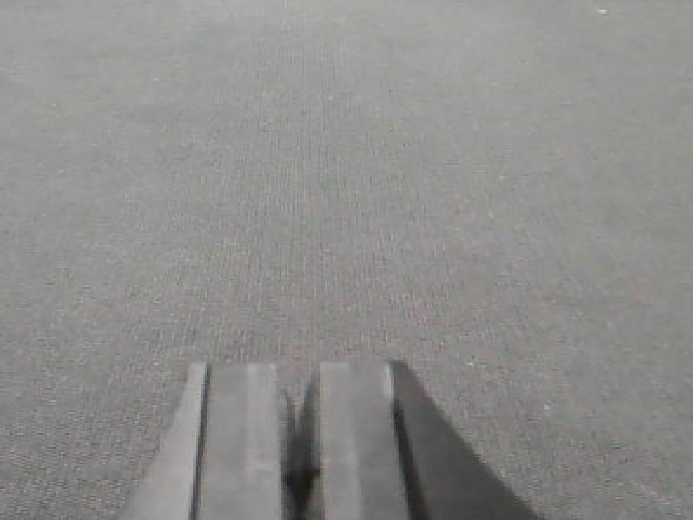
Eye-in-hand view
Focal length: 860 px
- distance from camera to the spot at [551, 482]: 30.3 cm
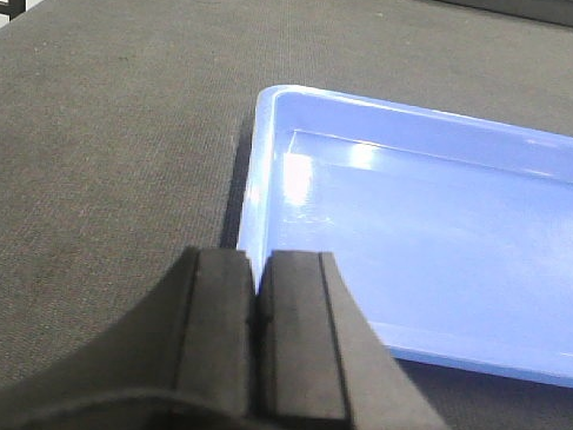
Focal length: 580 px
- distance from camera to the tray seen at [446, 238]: 38.6 cm
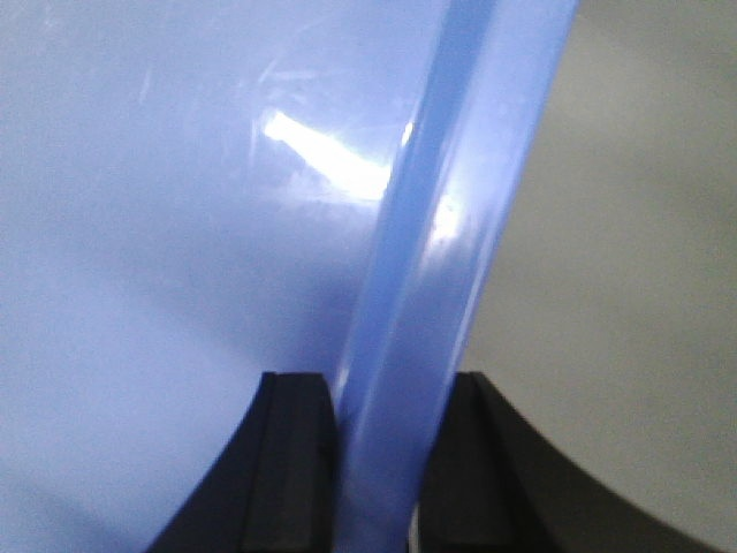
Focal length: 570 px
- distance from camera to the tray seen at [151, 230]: 15.5 cm
